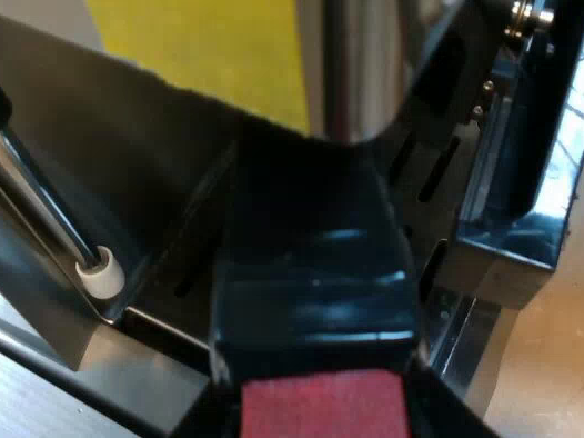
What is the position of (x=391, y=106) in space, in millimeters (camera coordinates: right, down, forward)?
(10, -12, 69)

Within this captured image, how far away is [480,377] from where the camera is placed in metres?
0.24

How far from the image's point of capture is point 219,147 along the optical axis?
276mm

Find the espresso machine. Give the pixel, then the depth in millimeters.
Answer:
[360, 51], 62 millimeters

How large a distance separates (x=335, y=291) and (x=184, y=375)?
165 mm

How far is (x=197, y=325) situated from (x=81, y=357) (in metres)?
0.04

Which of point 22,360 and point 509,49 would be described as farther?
point 22,360

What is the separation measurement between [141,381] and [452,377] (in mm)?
108

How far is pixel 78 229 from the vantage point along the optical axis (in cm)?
20.3

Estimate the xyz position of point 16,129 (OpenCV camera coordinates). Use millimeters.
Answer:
(-69, -22, 172)

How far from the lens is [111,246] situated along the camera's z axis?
22.9 cm

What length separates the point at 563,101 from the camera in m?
0.14

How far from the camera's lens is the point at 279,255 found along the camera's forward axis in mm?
86

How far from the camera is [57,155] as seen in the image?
190 mm

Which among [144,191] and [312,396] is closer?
[312,396]

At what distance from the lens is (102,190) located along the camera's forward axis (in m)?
0.21

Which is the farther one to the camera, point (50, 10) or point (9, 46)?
point (9, 46)

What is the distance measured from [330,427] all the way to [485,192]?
0.08 meters
